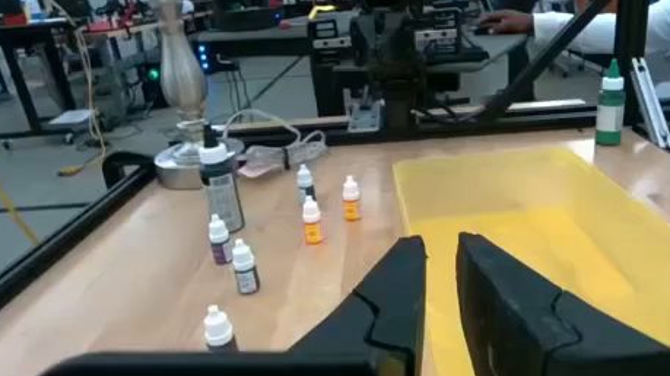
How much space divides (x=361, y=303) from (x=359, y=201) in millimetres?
493

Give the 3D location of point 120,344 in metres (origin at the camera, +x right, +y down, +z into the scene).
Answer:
(-0.163, 0.120, 0.391)

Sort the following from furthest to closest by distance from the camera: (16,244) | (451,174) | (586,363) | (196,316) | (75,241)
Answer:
1. (16,244)
2. (75,241)
3. (451,174)
4. (196,316)
5. (586,363)

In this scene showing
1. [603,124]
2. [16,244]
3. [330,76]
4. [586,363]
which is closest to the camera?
[586,363]

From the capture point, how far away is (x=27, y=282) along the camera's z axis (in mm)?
491

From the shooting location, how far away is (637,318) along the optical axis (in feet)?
0.855

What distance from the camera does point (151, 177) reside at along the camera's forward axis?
71.3 centimetres

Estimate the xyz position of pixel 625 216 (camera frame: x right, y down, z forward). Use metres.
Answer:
(0.242, 0.024, 0.369)

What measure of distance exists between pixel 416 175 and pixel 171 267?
0.855 ft

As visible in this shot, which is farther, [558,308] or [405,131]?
[405,131]

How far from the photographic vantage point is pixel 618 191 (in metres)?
0.379

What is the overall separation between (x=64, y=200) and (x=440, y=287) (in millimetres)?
2798

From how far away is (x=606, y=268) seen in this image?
0.383 metres

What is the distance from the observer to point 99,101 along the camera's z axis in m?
3.990

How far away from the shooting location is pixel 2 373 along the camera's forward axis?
1.246ft

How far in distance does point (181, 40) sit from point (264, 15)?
0.710 m

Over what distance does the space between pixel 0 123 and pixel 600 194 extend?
4723 millimetres

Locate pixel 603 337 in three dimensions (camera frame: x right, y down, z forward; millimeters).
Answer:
(35, 19, 58)

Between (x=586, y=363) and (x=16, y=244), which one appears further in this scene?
(x=16, y=244)

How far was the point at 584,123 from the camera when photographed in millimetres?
707

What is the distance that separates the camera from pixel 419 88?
28.49 inches

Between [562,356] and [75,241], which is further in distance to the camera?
[75,241]

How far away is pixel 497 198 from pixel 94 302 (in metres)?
0.399
